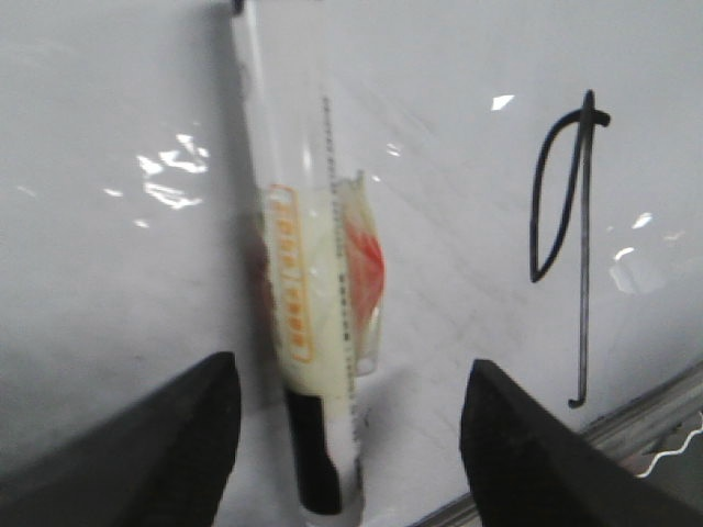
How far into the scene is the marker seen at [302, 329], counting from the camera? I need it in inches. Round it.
4 inches or so.
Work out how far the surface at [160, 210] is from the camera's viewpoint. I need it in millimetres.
Roughly 105 millimetres.
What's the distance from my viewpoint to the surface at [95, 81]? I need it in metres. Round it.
It's about 0.09 metres away.
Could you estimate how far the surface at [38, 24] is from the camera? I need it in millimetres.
About 88 millimetres from the camera.
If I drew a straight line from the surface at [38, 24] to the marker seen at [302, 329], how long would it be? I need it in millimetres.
Around 67 millimetres, point to point.
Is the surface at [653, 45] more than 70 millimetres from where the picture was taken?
yes
